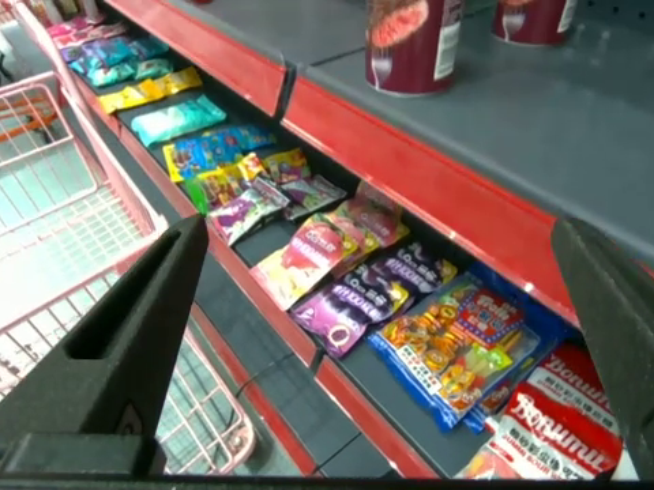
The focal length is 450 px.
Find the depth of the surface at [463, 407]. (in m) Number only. 0.547
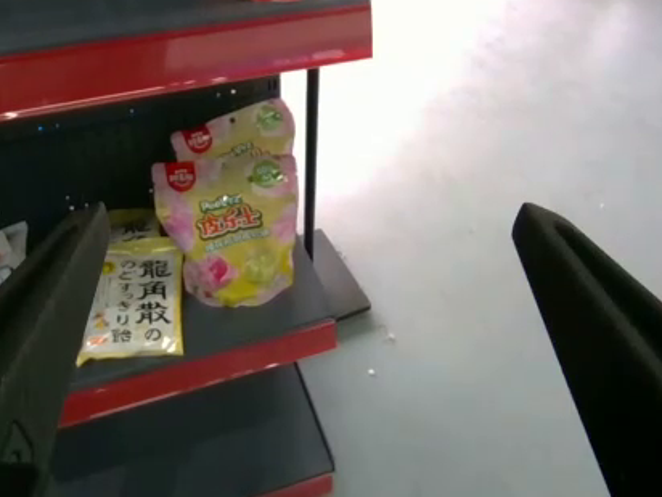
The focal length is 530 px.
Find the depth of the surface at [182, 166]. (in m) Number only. 0.616
